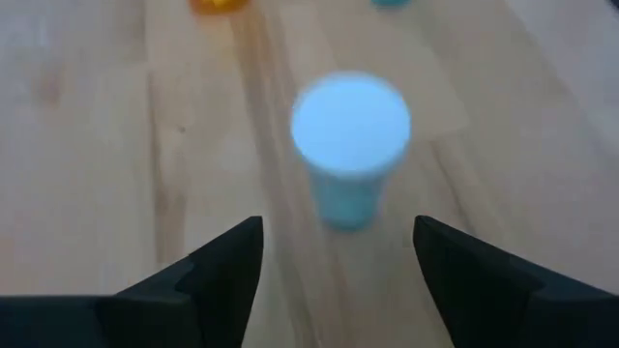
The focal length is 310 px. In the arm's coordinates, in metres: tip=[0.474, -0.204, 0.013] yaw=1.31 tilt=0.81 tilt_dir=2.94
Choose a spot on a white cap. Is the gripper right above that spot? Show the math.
White cap: at (351, 117)
Spot straight below the gripper: (341, 231)
Gap right in the image ≈ 0.003 m
Gap up in the image ≈ 0.013 m
Image right, in the arm's axes = (cos(yaw), sin(yaw)) = (cos(1.31), sin(1.31)) = (0.258, 0.966)
Image up, in the arm's axes = (-sin(yaw), cos(yaw)) = (-0.966, 0.258)
Move = gap right × image right + gap up × image up = 0.003 × (0.258, 0.966) + 0.013 × (-0.966, 0.258) = (-0.012, 0.006) m
Goal = tip + move = (0.474, -0.204) + (-0.012, 0.006) = (0.462, -0.198) m
Length of the move = √((-0.012)² + 0.006²) = 0.013 m
Lined up (within 0.02 m)? 0.013 < 0.02, so yes
